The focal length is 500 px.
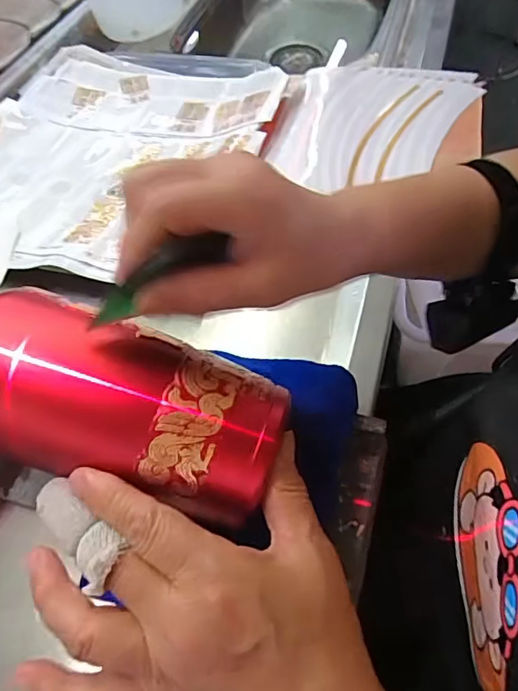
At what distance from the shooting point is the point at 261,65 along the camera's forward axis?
1.905 feet

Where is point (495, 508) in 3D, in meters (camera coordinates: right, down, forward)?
(0.123, 0.084, 0.257)

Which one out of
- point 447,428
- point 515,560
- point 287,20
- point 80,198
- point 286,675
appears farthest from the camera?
point 287,20

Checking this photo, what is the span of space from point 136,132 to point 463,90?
36.4 cm

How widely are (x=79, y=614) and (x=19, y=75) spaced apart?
621mm

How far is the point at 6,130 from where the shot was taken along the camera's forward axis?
53.8cm

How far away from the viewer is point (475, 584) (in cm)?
27.9

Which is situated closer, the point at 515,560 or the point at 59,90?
the point at 515,560

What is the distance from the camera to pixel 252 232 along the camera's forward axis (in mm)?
213

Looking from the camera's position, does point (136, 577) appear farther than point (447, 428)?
No

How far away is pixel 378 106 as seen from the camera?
52.3 cm

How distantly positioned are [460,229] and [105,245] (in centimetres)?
29.3

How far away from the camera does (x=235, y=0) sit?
88.9 cm

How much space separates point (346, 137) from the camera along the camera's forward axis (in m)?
0.495

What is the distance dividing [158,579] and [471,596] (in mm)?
183

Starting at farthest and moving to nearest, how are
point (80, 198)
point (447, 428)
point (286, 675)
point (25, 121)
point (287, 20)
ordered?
point (287, 20), point (25, 121), point (80, 198), point (447, 428), point (286, 675)

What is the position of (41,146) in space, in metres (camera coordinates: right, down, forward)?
(-0.233, -0.217, 0.543)

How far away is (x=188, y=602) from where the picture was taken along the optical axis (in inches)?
8.06

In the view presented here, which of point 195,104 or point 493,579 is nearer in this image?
point 493,579

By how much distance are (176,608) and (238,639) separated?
27mm

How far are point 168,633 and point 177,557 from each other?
2.9cm

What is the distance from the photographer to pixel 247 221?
21.1cm

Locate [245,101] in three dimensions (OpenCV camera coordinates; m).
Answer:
(-0.014, -0.275, 0.547)
